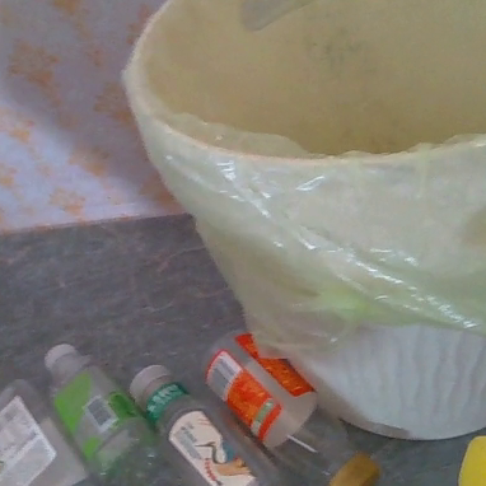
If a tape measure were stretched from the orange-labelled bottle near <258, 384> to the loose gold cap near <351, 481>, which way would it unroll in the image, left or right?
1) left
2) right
2)
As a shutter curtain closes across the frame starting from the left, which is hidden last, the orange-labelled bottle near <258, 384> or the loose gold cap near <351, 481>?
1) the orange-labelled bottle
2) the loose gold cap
2)
